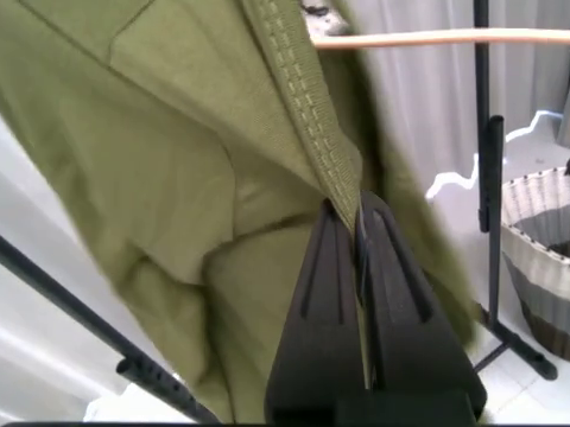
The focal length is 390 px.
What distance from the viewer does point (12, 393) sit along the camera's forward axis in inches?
48.98

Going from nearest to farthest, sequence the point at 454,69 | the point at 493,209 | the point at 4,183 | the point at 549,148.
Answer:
1. the point at 493,209
2. the point at 4,183
3. the point at 454,69
4. the point at 549,148

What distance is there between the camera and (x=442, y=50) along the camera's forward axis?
126.6 centimetres

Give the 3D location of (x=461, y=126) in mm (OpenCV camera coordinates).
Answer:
(705, -348, 1485)

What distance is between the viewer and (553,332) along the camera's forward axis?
3.104ft

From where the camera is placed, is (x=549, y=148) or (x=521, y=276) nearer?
(x=521, y=276)

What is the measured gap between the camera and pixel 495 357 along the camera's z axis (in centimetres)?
105.4

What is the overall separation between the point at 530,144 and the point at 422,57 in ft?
2.453

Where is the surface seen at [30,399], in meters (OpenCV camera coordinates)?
(-0.805, 0.592, 1.285)

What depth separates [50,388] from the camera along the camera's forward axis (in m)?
1.317

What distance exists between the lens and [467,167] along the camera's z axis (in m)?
1.632

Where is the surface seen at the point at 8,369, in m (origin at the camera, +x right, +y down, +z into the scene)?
(-0.818, 0.466, 1.209)

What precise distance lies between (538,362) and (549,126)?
1139 mm

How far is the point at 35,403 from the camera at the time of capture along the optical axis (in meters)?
1.300

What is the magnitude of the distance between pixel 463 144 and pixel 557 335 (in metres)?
0.861

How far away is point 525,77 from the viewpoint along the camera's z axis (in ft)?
4.896

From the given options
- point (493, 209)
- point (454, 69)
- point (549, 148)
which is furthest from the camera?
point (549, 148)

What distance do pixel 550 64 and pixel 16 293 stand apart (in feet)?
6.707

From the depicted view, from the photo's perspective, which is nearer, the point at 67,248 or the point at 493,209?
the point at 493,209

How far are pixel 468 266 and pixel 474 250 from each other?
9.2 cm

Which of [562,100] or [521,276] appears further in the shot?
[562,100]

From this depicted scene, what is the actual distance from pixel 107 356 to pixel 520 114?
188.8 cm

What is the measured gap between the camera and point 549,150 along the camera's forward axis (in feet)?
5.097
